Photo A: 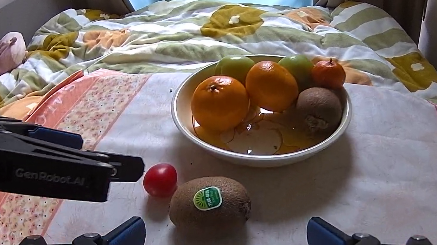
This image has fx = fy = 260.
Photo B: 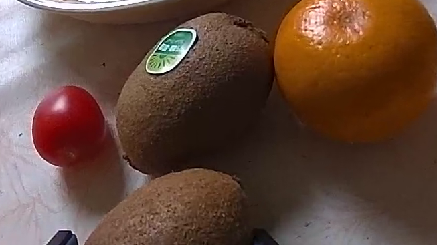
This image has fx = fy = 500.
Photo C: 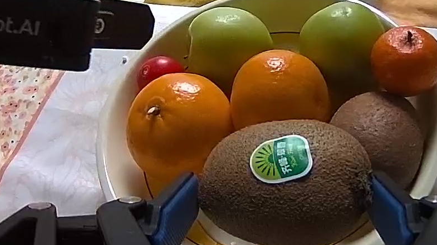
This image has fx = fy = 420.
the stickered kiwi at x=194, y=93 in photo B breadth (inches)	1.7
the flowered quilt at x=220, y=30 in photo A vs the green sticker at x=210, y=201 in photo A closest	green sticker
